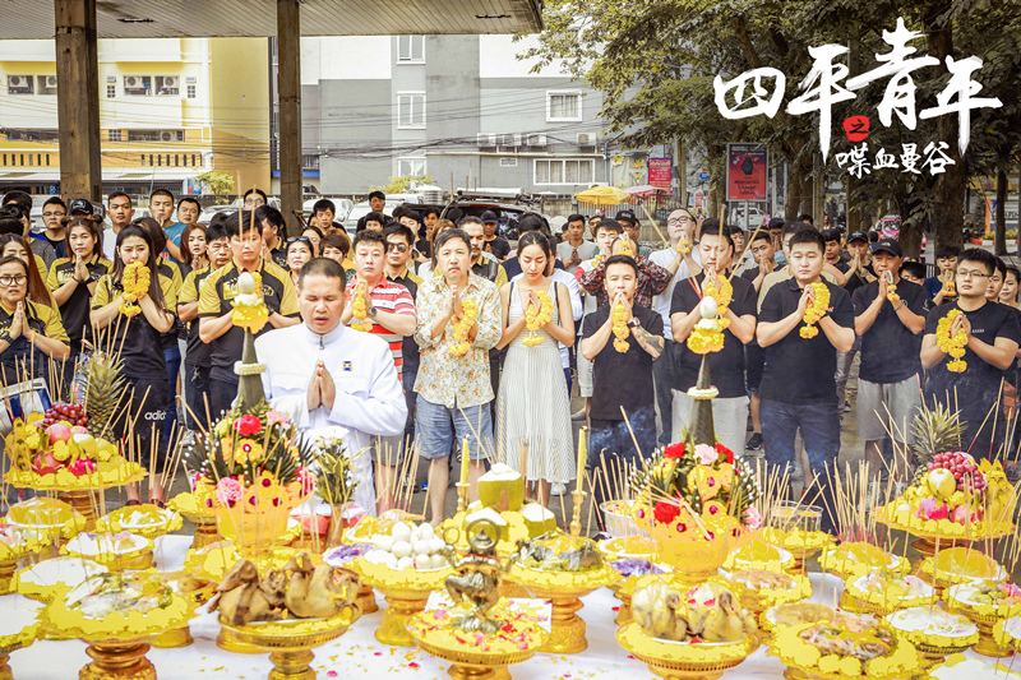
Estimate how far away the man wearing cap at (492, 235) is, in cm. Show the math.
Endpoints: (483, 212), (502, 262)
Real size ≈ 41.4 cm
Size in pixels = √((502 - 483)² + (262 - 212)²) = 53 px
Focal length ≈ 980 px
Distance from the camera = focal length · real size / size in pixels = 980 · 41.4 / 53 = 765.5 cm
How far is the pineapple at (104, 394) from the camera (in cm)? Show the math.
Endpoints: (116, 354), (96, 435)
Real size ≈ 29.3 cm
Size in pixels = √((116 - 96)² + (435 - 354)²) = 83 px
Distance from the camera = focal length · real size / size in pixels = 980 · 29.3 / 83 = 346.0 cm
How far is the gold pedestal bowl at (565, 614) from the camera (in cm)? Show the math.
Endpoints: (506, 577), (616, 577)
Real size ≈ 26.6 cm
Size in pixels = 616 - 506 = 110 px
Distance from the camera = focal length · real size / size in pixels = 980 · 26.6 / 110 = 237.0 cm
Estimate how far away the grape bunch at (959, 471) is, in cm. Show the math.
Endpoints: (934, 455), (984, 490)
Real size ≈ 18.5 cm
Size in pixels = √((984 - 934)² + (490 - 455)²) = 61 px
Distance from the camera = focal length · real size / size in pixels = 980 · 18.5 / 61 = 297.2 cm
